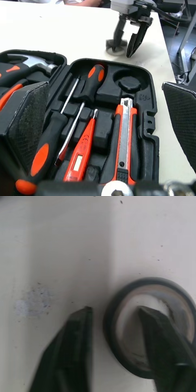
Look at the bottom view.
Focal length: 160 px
### Could you work out the distance between the tape roll seen at (188,308) and the spot at pixel (138,256), in cm?
4.5 centimetres

### how far away is the tape roll seen at (188,308) from the camera in this shot
Answer in cm.
9.0 centimetres

### Check: the spot at pixel (151,290) nearer than 20 centimetres to camera?
Yes

### Next, the distance between the spot at pixel (194,333) and the spot at pixel (40,304). Answer in cm.
9.2 centimetres

### What's the depth of the spot at pixel (42,228) in this frame, in cm?
10.1 centimetres

### How far does the spot at pixel (151,290) sit from the spot at pixel (145,273), in cm?
1.8 centimetres

